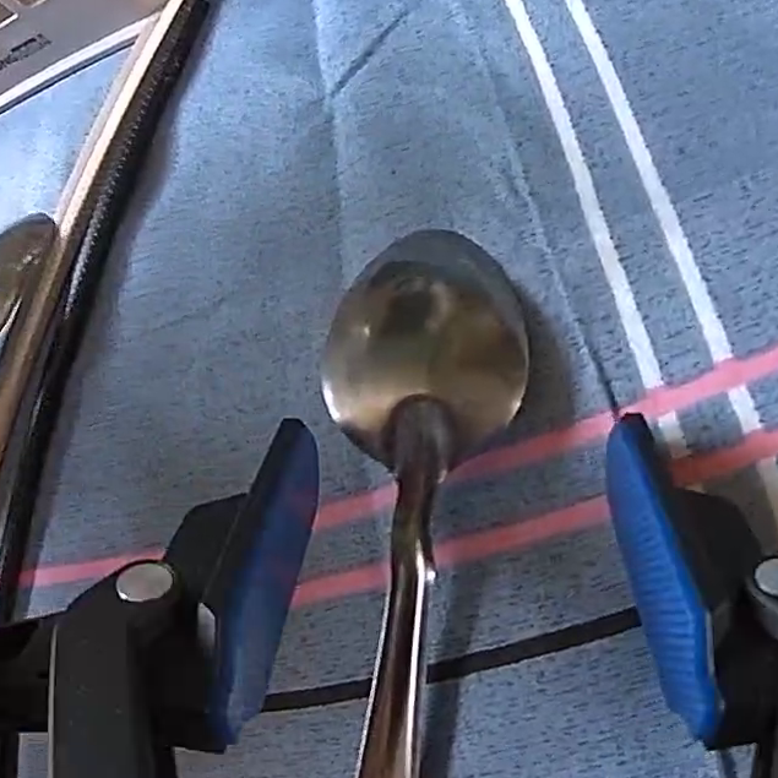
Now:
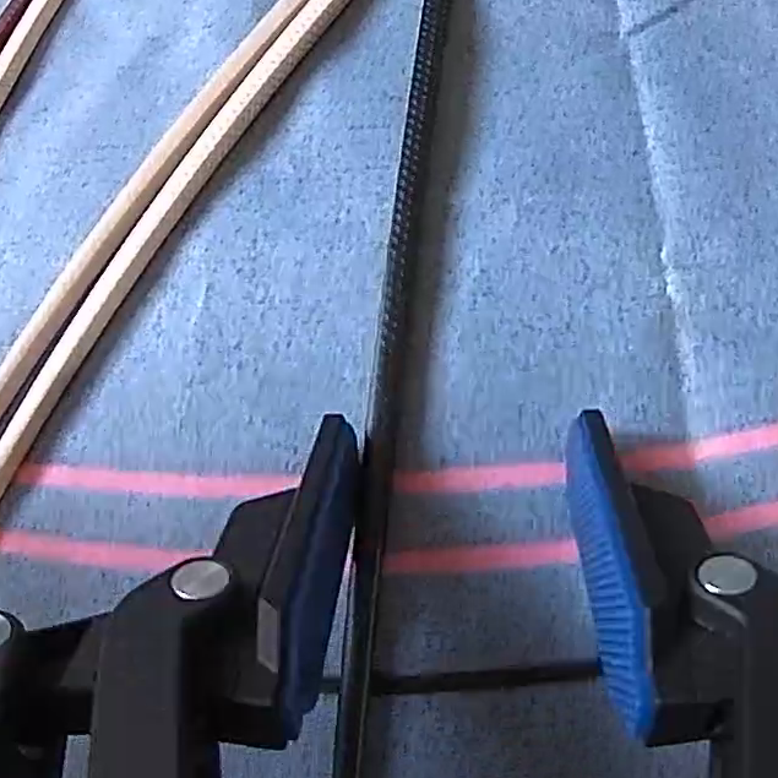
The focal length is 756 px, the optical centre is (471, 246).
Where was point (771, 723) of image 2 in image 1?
on the gripper
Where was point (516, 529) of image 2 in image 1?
hidden
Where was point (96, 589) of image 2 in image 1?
hidden
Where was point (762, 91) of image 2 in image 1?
[454, 107]
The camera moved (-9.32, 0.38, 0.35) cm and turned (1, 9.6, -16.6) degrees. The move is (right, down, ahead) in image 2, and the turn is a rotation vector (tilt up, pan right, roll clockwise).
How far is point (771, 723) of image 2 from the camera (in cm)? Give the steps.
Match in image 1: it moves with the camera, so can't triangulate
Estimated depth ≈ 5.5 cm
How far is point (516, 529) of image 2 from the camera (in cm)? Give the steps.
Match in image 1: hidden, so can't triangulate
Estimated depth ≈ 12.0 cm
